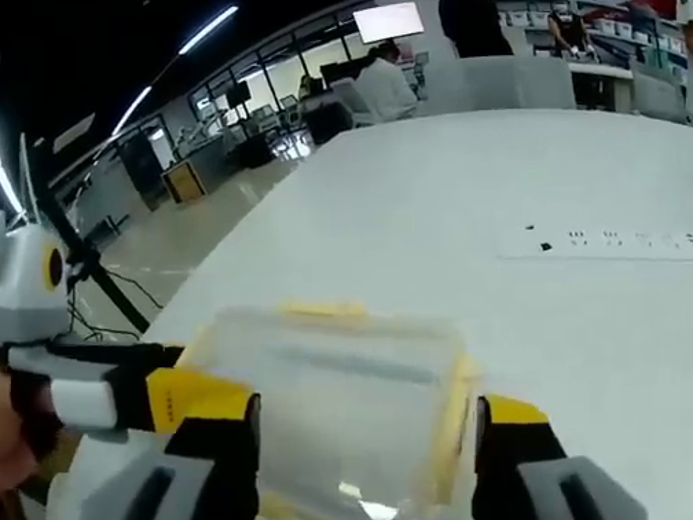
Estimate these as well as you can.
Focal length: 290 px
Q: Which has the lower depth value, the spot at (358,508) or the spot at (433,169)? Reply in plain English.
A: Of the spot at (358,508) and the spot at (433,169), nearest the camera position is the spot at (358,508).
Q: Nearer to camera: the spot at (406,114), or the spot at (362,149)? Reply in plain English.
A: Comparing how far the spot at (406,114) and the spot at (362,149) are from the camera, the nearer is the spot at (362,149).
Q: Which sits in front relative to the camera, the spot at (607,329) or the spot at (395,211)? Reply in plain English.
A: In this photo, of the spot at (607,329) and the spot at (395,211), the one closer to the camera is the spot at (607,329).
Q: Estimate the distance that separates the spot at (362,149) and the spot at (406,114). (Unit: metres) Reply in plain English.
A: The spot at (406,114) lies at a distance from the spot at (362,149) of about 1.463 meters.
